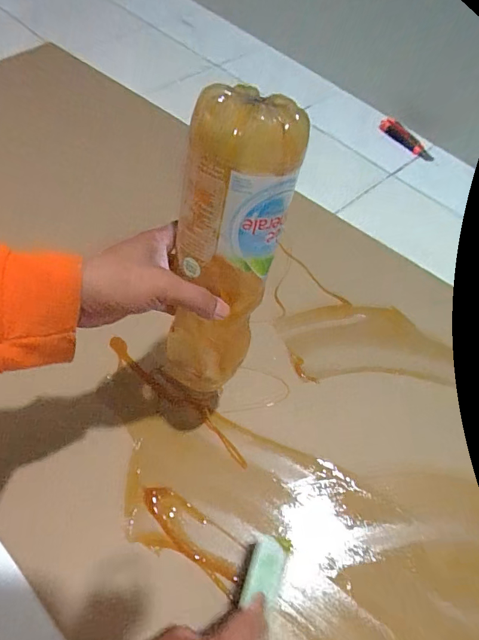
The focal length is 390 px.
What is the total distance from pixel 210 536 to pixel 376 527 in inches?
8.19

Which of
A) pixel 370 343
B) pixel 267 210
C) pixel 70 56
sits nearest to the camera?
pixel 267 210

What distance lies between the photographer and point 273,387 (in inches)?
22.95

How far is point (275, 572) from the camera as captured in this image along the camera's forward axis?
1.488 feet

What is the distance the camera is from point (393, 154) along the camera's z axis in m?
0.893

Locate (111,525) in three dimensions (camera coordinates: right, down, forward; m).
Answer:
(-0.158, 0.254, 0.484)

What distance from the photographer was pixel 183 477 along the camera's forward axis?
1.686ft

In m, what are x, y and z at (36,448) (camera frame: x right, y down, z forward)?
(-0.272, 0.172, 0.523)

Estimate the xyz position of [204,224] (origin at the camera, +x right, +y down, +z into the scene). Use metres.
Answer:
(-0.026, -0.072, 0.296)

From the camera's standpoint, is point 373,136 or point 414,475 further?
point 373,136

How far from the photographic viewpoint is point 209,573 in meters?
0.463

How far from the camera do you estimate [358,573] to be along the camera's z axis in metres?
0.469

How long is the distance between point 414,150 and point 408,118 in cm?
26.4

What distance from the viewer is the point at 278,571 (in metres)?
0.458

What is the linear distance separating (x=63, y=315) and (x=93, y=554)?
0.327 m

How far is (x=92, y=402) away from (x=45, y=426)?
2.63 inches

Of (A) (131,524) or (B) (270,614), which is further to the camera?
(A) (131,524)

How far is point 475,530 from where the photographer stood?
1.551 feet

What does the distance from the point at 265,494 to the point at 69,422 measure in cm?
28.7

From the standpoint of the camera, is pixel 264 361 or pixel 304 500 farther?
pixel 264 361

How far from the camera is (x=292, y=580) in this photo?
0.462m

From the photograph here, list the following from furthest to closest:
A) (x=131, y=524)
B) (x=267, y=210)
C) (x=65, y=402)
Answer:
(x=65, y=402) > (x=131, y=524) > (x=267, y=210)

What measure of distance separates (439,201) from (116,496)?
2.778ft
